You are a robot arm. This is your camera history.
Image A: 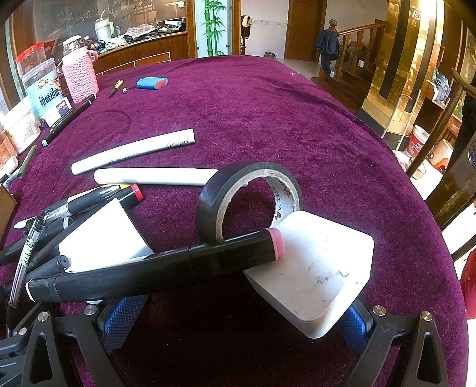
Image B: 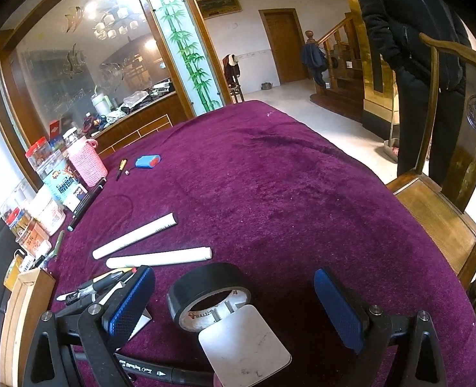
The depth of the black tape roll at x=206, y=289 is 0.101 m.
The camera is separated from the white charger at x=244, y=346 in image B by 0.093 m.
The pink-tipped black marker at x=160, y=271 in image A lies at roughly 0.068 m from the camera.
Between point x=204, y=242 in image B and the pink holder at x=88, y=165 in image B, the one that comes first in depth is point x=204, y=242 in image B.
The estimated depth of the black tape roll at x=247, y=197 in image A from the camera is 0.149 m.
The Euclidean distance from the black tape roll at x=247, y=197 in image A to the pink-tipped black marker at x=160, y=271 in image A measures 0.093 m.
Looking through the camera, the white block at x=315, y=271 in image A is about 0.070 m away.
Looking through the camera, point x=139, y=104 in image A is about 0.275 m away.
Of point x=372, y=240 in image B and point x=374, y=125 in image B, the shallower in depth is point x=372, y=240 in image B.
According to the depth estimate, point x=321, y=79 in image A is 2.602 m from the camera.
